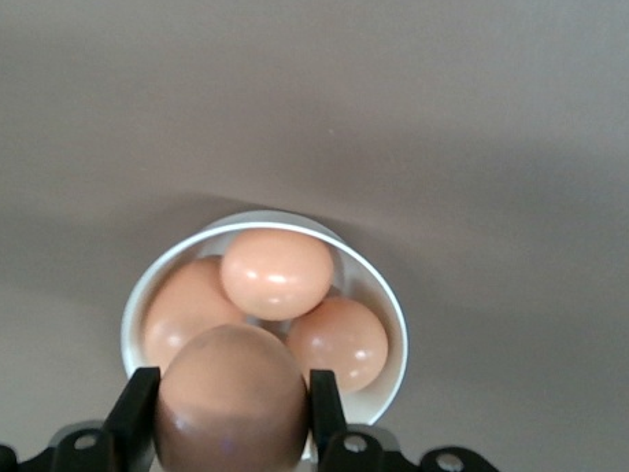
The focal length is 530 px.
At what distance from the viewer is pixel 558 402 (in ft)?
0.984

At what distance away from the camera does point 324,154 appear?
24.0 cm

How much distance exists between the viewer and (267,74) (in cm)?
22.5

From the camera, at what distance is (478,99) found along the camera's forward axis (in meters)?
0.233

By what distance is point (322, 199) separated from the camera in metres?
0.248

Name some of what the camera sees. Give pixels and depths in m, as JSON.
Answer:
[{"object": "orange-brown egg", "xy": [230, 413], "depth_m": 0.139}, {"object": "round white bowl", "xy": [385, 313], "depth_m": 0.233}]

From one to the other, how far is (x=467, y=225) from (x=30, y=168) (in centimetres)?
20.7

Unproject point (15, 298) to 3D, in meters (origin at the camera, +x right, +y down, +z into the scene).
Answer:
(-0.153, 0.032, 0.262)

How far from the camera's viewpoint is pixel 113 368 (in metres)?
0.281

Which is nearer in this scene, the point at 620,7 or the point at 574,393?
the point at 620,7

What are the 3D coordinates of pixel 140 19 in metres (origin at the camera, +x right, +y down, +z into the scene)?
(-0.073, -0.091, 0.213)

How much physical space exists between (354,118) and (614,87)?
0.369 ft

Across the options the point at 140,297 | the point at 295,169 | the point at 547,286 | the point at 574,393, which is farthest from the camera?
the point at 574,393

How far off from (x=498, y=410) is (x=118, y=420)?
23.2cm

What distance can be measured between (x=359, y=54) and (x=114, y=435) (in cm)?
17.3

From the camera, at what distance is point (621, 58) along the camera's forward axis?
0.229 metres

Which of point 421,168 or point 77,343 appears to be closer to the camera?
point 421,168

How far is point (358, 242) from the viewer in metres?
0.257
